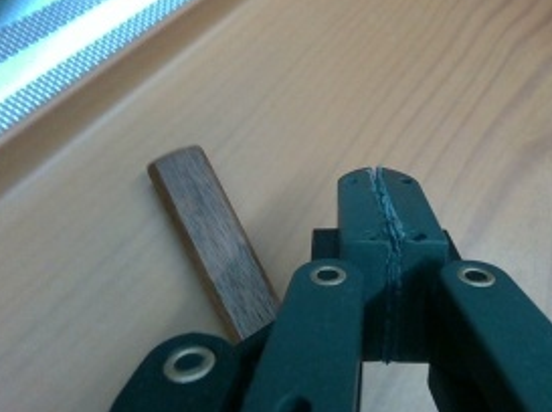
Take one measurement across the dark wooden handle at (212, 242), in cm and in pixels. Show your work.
True size ~ 1.4 cm
Opposite edges: (193, 252), (241, 228)
Size in pixels = sqrt((241 - 193)**2 + (252 - 228)**2) = 54 px
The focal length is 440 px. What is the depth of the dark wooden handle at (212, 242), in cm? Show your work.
Depth = focal length * true size / size in pixels = 440 * 1.4 / 54 = 11.4 cm
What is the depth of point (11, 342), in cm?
10.1
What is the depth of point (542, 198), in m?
0.165
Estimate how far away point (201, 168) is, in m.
0.128
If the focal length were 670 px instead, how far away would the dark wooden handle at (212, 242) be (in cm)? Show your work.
Depth = focal length * true size / size in pixels = 670 * 1.4 / 54 = 17.4 cm
